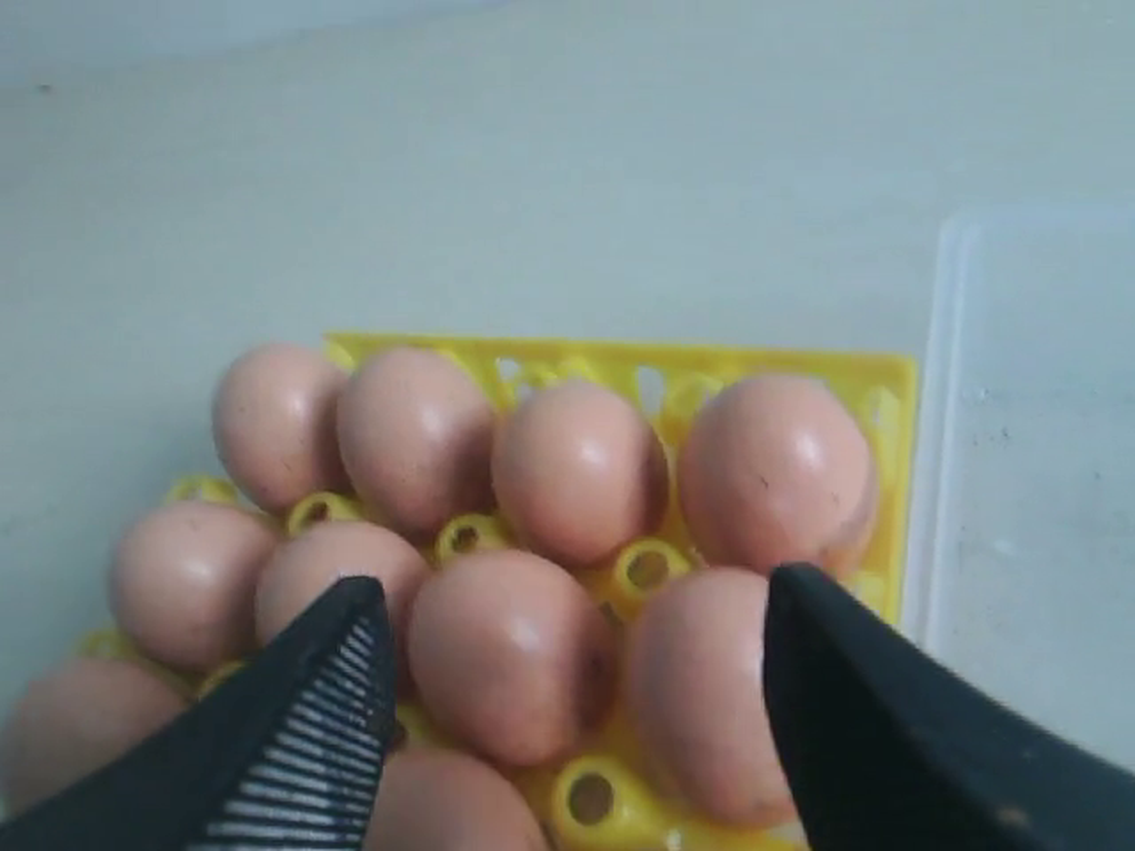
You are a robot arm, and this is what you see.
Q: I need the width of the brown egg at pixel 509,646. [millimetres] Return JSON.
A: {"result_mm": 43}
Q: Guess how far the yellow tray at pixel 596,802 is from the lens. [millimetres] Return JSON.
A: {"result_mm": 166}
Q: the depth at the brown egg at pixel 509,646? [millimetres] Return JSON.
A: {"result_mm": 168}
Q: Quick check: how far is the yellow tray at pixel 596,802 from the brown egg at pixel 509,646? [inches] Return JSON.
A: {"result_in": 1.3}
